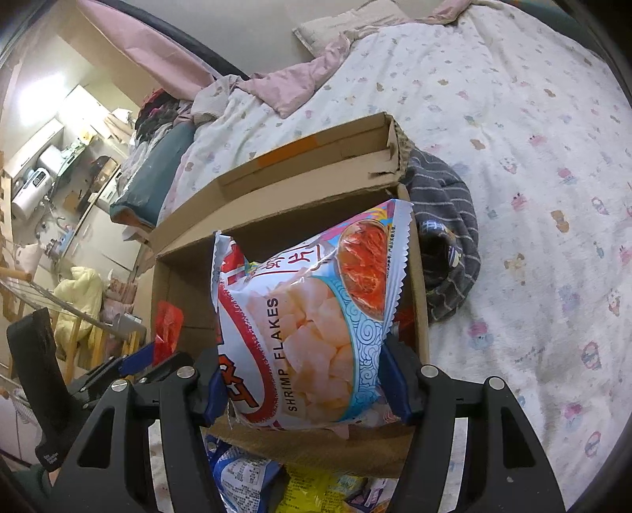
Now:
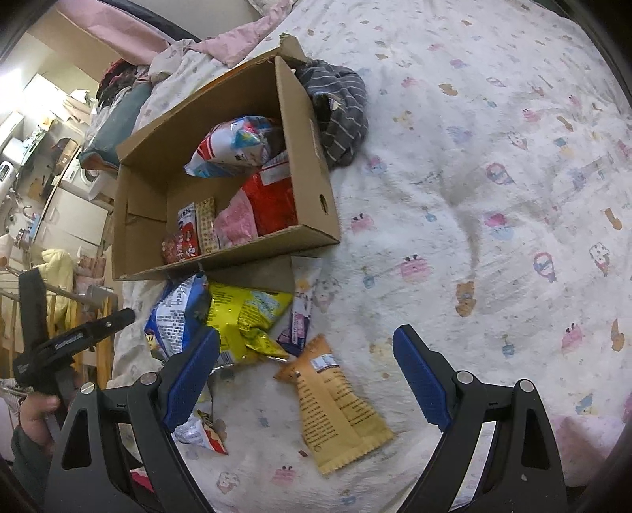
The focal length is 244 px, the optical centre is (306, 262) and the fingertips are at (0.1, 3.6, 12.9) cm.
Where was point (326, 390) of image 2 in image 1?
out of view
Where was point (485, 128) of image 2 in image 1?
[592, 292]
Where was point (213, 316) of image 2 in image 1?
[292, 498]
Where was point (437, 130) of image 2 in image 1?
[548, 290]
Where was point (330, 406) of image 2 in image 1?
out of view
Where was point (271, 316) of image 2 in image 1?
[348, 492]
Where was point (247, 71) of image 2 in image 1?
[353, 196]
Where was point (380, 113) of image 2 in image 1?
[488, 248]
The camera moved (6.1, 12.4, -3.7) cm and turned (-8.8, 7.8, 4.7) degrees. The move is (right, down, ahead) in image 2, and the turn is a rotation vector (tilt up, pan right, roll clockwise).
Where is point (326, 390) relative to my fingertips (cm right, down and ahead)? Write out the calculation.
Match in image 1: out of view, so can't triangulate
Depth ~ 16.1 cm
Right of the camera ~ 1.5 cm
Down from the camera ~ 9.3 cm
Offset = (right, down, depth) - fingertips = (1.5, 9.3, 16.1) - (0.1, 3.6, 12.9) = (1.4, 5.7, 3.2) cm
Between the fingers? no
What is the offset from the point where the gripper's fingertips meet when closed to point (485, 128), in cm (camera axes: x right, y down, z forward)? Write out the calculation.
Match in image 1: (592, 292)
Lens distortion: too large to triangulate
Depth ~ 17.1 cm
Right of the camera ~ 18.5 cm
Down from the camera ~ -13.9 cm
Offset = (right, down, depth) - fingertips = (18.5, -13.9, 17.1) - (0.1, 3.6, 12.9) = (18.4, -17.5, 4.2) cm
Between the fingers? no
